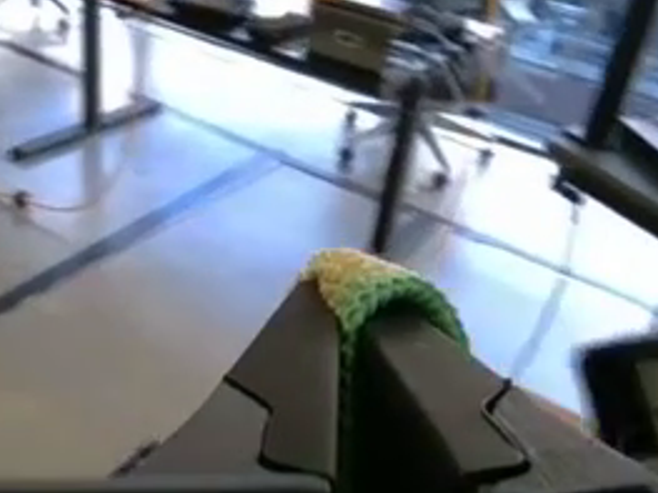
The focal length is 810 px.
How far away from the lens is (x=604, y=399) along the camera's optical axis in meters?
0.233

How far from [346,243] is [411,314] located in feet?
9.062

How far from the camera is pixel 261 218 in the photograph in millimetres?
2910

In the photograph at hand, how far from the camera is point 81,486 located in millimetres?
35

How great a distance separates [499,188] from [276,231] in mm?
972

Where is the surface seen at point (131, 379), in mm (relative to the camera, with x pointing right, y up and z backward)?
(-525, -347, -2131)

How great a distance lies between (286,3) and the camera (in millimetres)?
2384

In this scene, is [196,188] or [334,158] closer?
[196,188]

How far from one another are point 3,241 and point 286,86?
5.807 feet

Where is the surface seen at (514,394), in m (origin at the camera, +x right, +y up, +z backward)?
(0.016, -0.013, -0.076)

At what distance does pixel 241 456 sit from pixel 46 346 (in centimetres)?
226.1

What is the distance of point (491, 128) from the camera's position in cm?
365.0

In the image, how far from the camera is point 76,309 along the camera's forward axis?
233.0 cm

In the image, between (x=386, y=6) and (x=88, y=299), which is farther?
(x=88, y=299)

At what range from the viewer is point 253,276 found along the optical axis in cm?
260.7

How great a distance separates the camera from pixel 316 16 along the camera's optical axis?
2.131m

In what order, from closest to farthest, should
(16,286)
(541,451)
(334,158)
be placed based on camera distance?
(541,451), (16,286), (334,158)

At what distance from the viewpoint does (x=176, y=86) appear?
3710 millimetres

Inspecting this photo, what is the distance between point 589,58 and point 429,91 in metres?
1.520

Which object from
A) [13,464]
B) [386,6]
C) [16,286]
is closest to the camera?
[13,464]

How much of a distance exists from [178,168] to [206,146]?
0.784 ft

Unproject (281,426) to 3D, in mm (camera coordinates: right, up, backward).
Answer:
(-4, -15, -68)

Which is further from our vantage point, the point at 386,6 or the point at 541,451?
the point at 386,6
